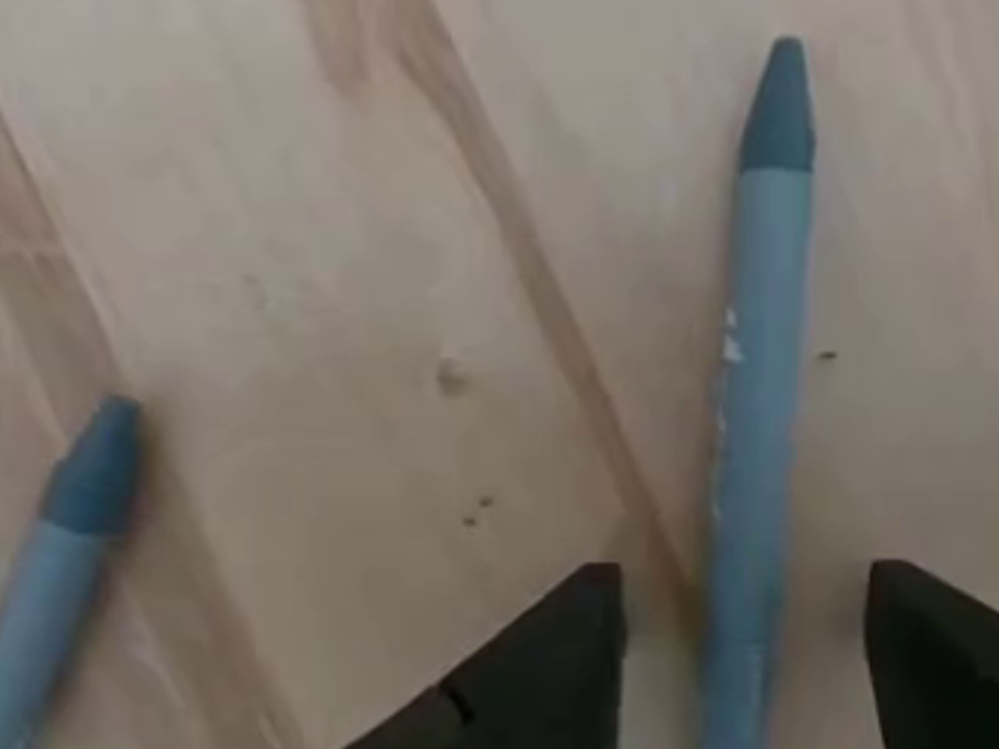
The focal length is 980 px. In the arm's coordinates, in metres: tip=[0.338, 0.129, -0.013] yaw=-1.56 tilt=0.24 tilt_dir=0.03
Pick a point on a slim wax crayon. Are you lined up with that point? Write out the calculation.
Slim wax crayon: at (750, 461)
Going straight down, the gripper lands at: (739, 600)
Offset right in the image ≈ 0.000 m
Offset up in the image ≈ 0.017 m
Image right, in the arm's axes = (cos(yaw), sin(yaw)) = (cos(-1.56), sin(-1.56)) = (0.011, -1.000)
Image up, in the arm's axes = (-sin(yaw), cos(yaw)) = (1.000, 0.011)
Move = offset right × image right + offset up × image up = 0.000 × (0.011, -1.000) + 0.017 × (1.000, 0.011) = (0.017, 0.000) m
Target = tip + move = (0.338, 0.129) + (0.017, 0.000) = (0.355, 0.129) m
Distance to move = √(0.017² + 0.000²) = 0.017 m
Lined up (within 0.02 m)? 0.017 < 0.02, so yes
